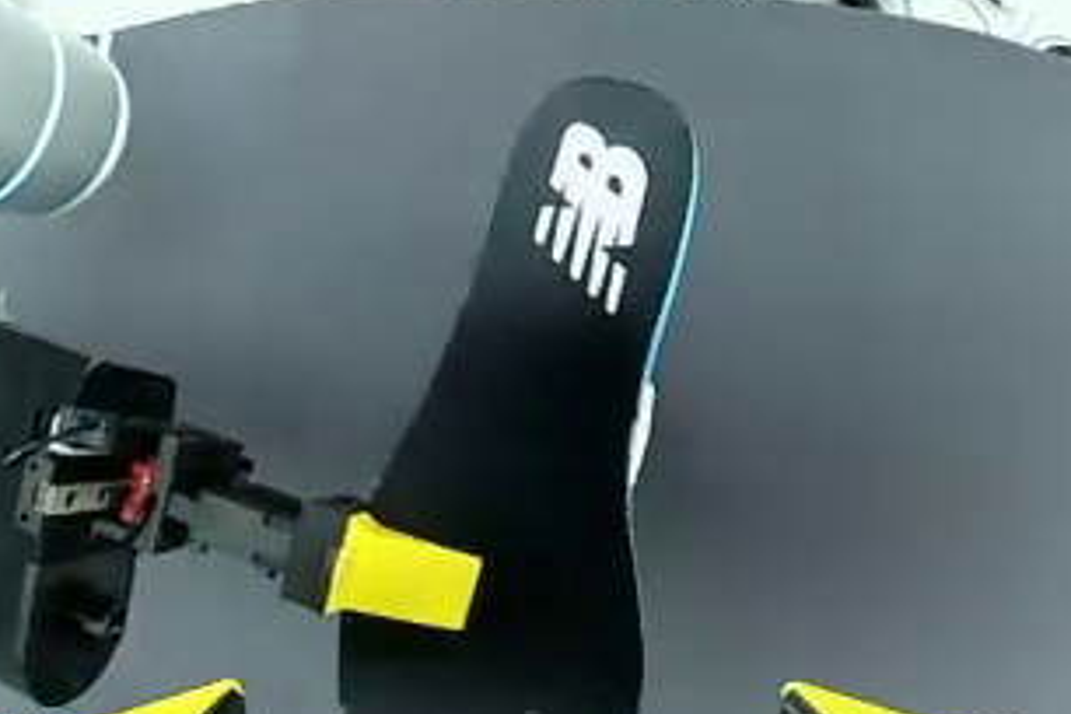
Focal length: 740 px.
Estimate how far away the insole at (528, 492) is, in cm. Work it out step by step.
True size ≈ 6.8 cm
Edges: (383, 476), (626, 503)
Size in pixels = √((626 - 383)² + (503 - 476)²) = 244 px
Distance from the camera = focal length · true size / size in pixels = 740 · 6.8 / 244 = 20.6 cm
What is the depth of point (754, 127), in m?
0.483
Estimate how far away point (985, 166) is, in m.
0.455
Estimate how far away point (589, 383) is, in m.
0.203
